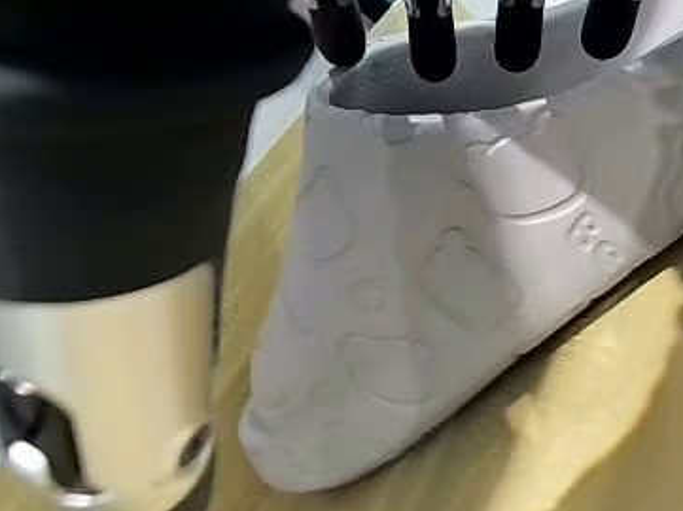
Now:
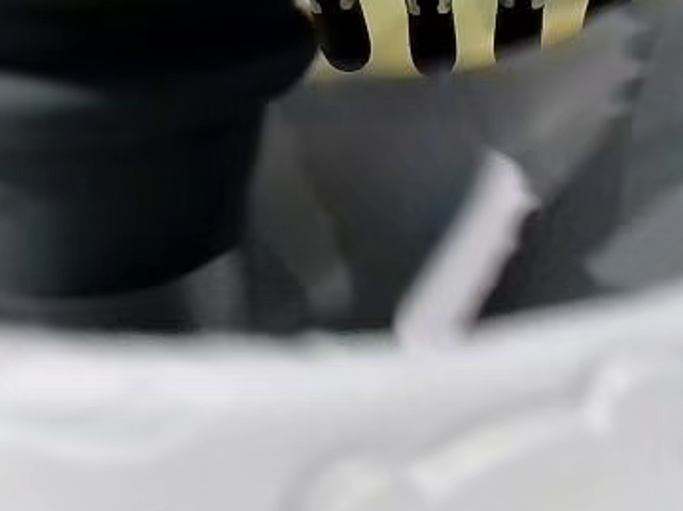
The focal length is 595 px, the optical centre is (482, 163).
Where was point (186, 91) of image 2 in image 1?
on the gripper
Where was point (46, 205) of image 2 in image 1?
on the gripper
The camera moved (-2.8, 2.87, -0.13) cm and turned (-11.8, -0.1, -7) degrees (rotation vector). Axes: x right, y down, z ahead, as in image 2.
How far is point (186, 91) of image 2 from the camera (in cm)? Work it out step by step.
In image 1: it moves with the camera, so can't triangulate
Depth ≈ 6.0 cm
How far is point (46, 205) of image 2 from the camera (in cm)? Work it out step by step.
In image 1: it moves with the camera, so can't triangulate
Depth ≈ 6.2 cm
